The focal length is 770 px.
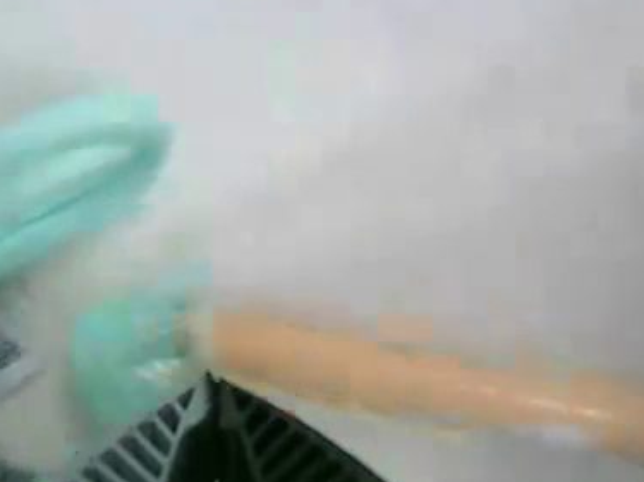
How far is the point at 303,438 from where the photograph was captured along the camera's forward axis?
0.373ft

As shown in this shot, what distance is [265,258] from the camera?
167mm

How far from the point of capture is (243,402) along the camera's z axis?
0.407ft

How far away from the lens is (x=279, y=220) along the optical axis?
165 mm
